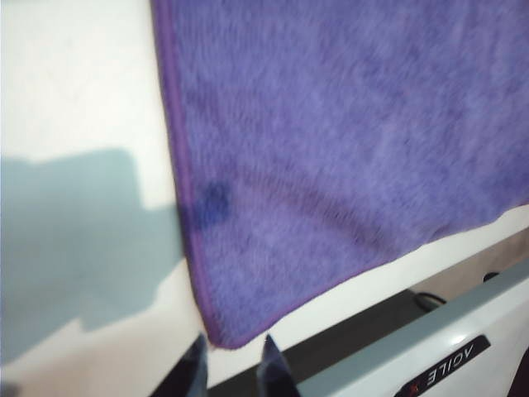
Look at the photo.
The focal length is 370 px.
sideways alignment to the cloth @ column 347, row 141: Right 4.2 centimeters.
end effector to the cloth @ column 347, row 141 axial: 9.3 centimeters.
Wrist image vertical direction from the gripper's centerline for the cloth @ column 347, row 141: Up.
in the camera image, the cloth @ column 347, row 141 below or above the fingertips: Above.
